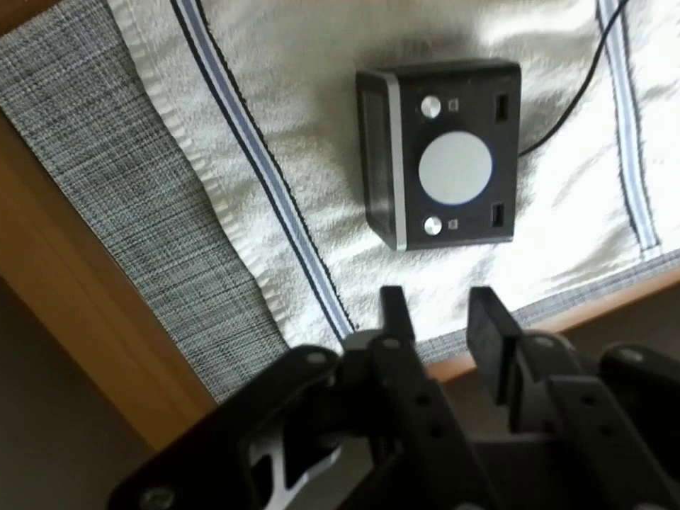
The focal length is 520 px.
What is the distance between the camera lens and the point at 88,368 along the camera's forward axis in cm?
41.1

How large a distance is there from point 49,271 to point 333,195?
21.3cm

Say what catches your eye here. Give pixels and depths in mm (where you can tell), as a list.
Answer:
- thin black cord (572,105)
- large round pale button (455,168): 277 mm

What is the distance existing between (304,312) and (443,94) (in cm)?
18.8

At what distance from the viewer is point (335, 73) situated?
320 millimetres

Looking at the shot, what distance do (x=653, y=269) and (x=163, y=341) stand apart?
37.2cm

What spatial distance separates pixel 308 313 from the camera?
1.259 ft

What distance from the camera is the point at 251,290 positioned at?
1.265 feet

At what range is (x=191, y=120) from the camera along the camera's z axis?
330 millimetres

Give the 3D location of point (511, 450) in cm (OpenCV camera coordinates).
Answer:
(3.1, 3.5, 9.3)

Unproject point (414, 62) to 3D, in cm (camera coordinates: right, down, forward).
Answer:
(4.5, -11.7, 31.6)

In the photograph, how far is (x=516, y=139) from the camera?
273 mm

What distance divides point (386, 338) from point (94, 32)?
0.942 feet

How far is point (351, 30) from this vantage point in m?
0.311

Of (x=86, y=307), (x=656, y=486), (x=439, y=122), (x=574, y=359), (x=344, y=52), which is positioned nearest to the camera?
(x=656, y=486)

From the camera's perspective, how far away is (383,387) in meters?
0.102

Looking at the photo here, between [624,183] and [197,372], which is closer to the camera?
[624,183]

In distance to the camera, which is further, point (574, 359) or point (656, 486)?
point (574, 359)
